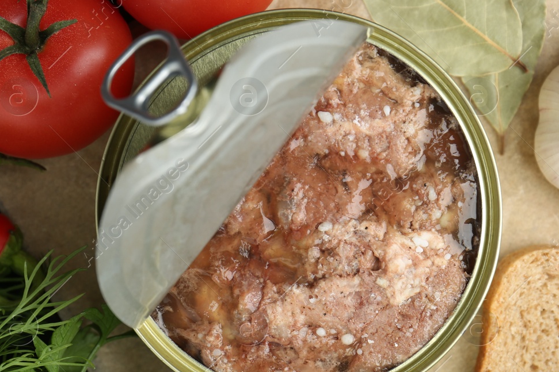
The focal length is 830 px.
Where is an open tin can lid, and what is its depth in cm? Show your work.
Location: (206, 153)
Opposite edges: (101, 288), (314, 20)
Span in the image = √((314 - 101)² + (288 - 20)²) = 342 px
True span ≈ 8.1 cm
Distance = focal length × true span / span in the image = 830 × 8.1 / 342 = 19.7 cm
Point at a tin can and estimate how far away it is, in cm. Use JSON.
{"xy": [489, 213], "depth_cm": 23.4}
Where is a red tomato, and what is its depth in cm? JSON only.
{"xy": [14, 80], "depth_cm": 22.7}
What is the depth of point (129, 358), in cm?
27.3
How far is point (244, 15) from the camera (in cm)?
23.9
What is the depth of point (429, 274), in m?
0.23
